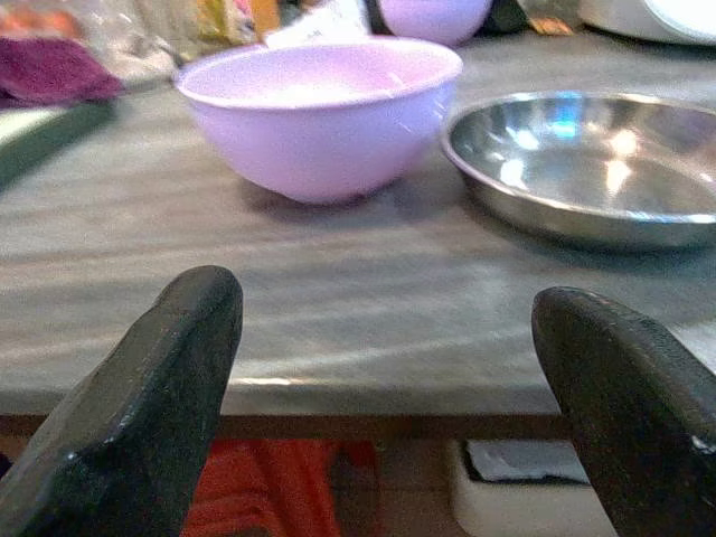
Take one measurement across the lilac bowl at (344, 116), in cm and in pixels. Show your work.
Physical size ~ 11.8 cm
Edges: (201, 129), (449, 107)
Size in the image = sqrt((449 - 201)**2 + (129 - 107)**2) = 249 px
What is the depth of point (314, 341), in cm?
16.5
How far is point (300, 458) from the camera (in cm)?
46.5
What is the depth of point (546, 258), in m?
0.194
